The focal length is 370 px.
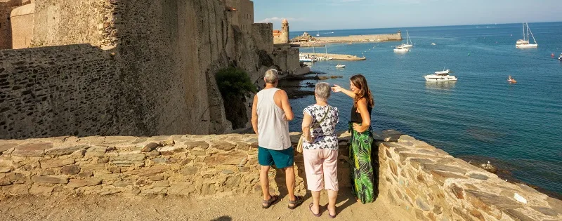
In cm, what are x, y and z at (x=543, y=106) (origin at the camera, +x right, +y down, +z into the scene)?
(2722, -36, 3853)

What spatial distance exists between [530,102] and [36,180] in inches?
1849

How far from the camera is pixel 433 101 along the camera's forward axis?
44188mm

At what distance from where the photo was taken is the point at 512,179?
871 inches

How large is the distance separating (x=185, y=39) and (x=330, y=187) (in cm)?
1394

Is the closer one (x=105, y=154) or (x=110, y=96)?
(x=105, y=154)

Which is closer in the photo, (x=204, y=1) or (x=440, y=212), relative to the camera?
(x=440, y=212)

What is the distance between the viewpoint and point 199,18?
2111cm

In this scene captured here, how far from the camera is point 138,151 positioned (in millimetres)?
5523

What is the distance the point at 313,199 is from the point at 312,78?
61.4 meters

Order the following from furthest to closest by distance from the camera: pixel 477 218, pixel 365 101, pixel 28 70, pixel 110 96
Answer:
pixel 110 96
pixel 28 70
pixel 365 101
pixel 477 218

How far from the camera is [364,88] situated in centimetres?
510

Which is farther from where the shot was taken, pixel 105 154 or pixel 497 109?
pixel 497 109

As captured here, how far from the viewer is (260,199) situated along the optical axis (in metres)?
5.67

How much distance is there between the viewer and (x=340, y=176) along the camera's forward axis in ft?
19.3

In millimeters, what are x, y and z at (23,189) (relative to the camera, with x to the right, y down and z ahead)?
(-3804, 1163, 5488)

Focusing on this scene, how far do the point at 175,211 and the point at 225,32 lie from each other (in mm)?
30218

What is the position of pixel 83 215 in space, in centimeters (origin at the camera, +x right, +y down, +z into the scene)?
(-275, 147, 519)

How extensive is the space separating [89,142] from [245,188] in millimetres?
2484

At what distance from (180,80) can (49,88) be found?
27.4 feet

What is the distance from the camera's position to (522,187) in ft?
12.8

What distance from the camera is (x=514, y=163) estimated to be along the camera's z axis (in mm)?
24844

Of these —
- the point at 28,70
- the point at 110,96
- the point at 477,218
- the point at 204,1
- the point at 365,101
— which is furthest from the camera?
the point at 204,1
